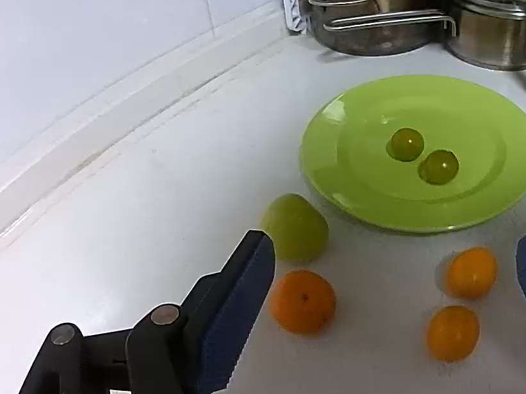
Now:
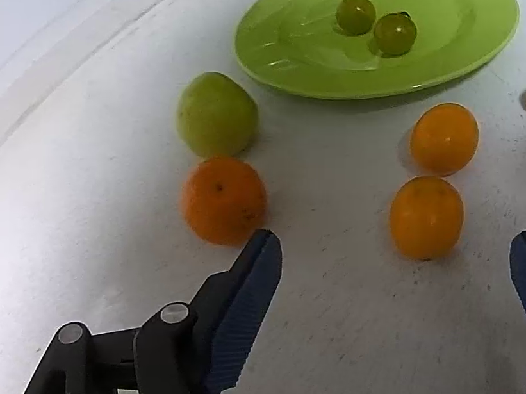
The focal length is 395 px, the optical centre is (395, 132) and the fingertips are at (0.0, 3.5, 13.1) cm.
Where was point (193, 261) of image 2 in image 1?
[285, 351]
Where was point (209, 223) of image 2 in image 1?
[297, 323]
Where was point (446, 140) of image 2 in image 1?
[473, 277]
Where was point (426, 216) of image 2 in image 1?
[454, 332]
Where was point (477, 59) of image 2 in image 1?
[503, 206]
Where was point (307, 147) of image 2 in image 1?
[365, 263]
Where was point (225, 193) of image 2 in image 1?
[309, 302]
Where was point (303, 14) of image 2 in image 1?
[360, 131]
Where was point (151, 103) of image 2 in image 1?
[221, 190]
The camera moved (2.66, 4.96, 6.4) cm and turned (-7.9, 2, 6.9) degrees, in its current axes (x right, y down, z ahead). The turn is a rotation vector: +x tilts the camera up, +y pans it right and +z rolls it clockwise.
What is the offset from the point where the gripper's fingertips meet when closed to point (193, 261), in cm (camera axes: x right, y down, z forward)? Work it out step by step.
Match in image 1: (285, 351)
Lens distortion: too large to triangulate
Estimated depth ≈ 17.0 cm
Right of the camera ≈ -10.0 cm
Down from the camera ≈ 6.3 cm
From the fingertips = (right, down, depth) − fingertips = (-10.0, 6.3, 17.0) − (0.0, 3.5, 13.1) = (-10.0, 2.8, 3.9) cm
If I closed now, would that point be between the fingertips? no
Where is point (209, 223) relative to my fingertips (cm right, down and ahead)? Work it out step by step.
Match in image 1: (297, 323)
Lens distortion: too large to triangulate
Estimated depth ≈ 15.6 cm
Right of the camera ≈ -8.1 cm
Down from the camera ≈ 3.9 cm
From the fingertips = (right, down, depth) − fingertips = (-8.1, 3.9, 15.6) − (0.0, 3.5, 13.1) = (-8.1, 0.4, 2.5) cm
If I closed now, would that point be between the fingertips? no
